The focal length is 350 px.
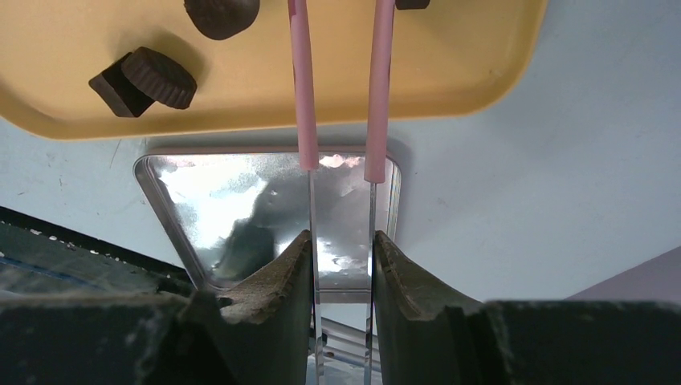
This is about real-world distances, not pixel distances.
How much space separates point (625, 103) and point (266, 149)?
22.7 centimetres

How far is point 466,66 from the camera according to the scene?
19.2 centimetres

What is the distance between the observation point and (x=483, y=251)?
310 mm

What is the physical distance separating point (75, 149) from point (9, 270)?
0.193 metres

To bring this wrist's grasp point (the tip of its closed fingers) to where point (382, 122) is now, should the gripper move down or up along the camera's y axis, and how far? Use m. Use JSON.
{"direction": "up", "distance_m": 0.044}

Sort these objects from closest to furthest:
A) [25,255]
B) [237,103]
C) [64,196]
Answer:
1. [237,103]
2. [64,196]
3. [25,255]

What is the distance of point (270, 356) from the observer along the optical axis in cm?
6.4

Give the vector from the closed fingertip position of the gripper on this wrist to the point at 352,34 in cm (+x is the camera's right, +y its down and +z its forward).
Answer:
(0.5, -10.2, 3.3)

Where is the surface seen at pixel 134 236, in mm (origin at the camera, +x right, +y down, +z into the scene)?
(-184, 38, 302)

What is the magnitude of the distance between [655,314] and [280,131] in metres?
0.212

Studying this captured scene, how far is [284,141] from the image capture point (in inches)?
9.13

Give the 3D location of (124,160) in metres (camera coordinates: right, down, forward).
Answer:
(-0.156, -0.023, 0.245)

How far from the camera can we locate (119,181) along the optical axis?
0.846 ft

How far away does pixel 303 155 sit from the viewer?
12.8 centimetres

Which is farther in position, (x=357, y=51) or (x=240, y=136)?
(x=240, y=136)

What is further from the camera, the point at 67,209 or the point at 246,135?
the point at 67,209

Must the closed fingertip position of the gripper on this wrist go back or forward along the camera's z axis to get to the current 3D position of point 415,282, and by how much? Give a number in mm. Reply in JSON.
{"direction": "back", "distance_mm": 63}

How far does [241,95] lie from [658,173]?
0.965ft

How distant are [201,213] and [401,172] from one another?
161mm

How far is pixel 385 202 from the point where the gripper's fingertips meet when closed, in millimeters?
122

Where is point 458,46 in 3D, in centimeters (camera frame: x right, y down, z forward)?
(6.2, -7.9, 18.6)

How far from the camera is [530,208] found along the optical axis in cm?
27.2

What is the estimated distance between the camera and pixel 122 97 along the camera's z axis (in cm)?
18.0

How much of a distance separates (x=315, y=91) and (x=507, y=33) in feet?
0.354

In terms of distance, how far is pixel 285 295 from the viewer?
0.081 meters

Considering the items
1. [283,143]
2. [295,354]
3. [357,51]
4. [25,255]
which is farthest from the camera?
[25,255]

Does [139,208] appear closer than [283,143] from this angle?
No
